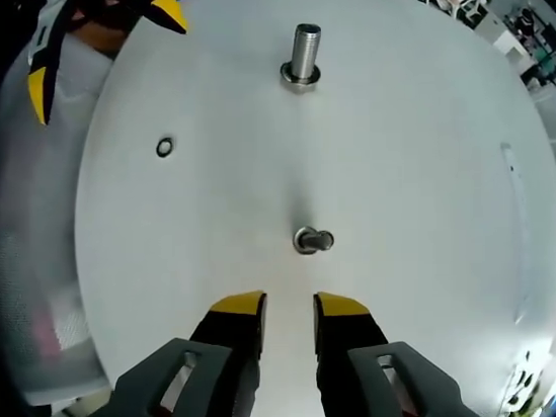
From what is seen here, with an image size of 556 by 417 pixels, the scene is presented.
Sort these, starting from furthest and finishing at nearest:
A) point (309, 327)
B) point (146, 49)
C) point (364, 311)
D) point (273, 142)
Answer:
point (146, 49) > point (273, 142) > point (309, 327) > point (364, 311)

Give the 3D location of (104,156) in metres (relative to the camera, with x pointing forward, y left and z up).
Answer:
(0.162, 0.177, 0.051)

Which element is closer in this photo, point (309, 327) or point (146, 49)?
point (309, 327)

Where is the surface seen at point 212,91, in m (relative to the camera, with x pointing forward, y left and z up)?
(0.174, 0.062, 0.110)

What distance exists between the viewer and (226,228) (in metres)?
0.15

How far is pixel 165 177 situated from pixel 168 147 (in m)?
0.03

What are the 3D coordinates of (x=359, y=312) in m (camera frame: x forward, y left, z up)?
(0.079, -0.034, -0.044)

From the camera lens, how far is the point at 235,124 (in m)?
0.17

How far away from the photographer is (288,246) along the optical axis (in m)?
0.15

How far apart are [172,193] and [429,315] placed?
0.25m

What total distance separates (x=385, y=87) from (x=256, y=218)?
0.623 ft

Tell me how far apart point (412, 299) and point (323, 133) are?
0.16 meters

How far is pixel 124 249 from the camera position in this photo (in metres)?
0.15

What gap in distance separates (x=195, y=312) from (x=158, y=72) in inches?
9.75

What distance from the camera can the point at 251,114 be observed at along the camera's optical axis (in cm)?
17.0

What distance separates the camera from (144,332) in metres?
0.14

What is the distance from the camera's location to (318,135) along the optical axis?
168mm

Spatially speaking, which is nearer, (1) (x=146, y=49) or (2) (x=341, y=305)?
(2) (x=341, y=305)

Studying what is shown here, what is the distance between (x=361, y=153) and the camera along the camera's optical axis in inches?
6.57

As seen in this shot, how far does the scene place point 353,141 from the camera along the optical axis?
169mm

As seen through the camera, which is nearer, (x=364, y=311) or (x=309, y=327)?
(x=364, y=311)

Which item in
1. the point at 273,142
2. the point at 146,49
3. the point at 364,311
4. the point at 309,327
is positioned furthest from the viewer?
the point at 146,49

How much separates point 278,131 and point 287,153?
2.2 cm
